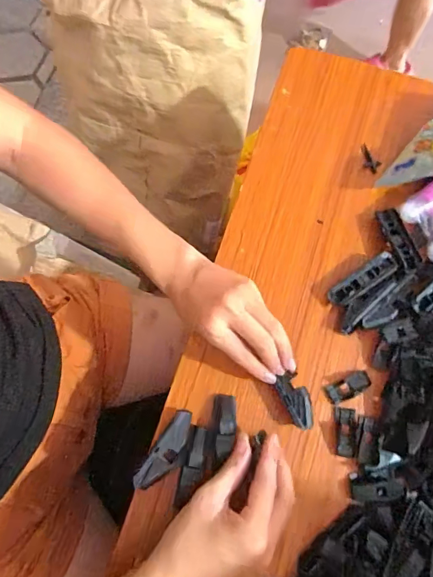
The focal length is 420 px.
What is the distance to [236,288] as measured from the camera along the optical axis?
0.345 m

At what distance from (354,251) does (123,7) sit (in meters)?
0.474

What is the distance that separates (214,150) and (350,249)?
1.273ft

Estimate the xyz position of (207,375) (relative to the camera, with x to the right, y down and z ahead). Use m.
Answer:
(-0.008, 0.081, 0.391)

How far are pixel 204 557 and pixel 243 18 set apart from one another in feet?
2.101

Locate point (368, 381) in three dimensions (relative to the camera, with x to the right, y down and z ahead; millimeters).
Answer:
(139, 85, 386)

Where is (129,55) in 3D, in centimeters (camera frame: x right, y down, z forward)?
(-12.9, -34.5, 62.6)

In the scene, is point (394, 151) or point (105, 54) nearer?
point (394, 151)

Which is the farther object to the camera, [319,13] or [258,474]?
[319,13]

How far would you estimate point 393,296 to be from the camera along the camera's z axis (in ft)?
1.301

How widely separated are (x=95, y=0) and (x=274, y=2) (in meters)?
0.900

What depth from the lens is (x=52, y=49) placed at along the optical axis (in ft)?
4.459

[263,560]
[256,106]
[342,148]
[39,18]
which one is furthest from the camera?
[39,18]

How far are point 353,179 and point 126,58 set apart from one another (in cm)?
39.8

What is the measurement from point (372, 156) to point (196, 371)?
0.990 ft

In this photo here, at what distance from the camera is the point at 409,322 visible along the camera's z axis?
39.0 cm

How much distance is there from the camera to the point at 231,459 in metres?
0.331

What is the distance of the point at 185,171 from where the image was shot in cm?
77.1

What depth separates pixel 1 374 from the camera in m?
0.405

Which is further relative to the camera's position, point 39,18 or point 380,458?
point 39,18

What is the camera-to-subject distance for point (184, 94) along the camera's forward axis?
643 millimetres

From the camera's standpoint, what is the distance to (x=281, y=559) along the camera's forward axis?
1.149 feet

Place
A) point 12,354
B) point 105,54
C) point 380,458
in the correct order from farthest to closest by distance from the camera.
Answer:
point 105,54, point 12,354, point 380,458
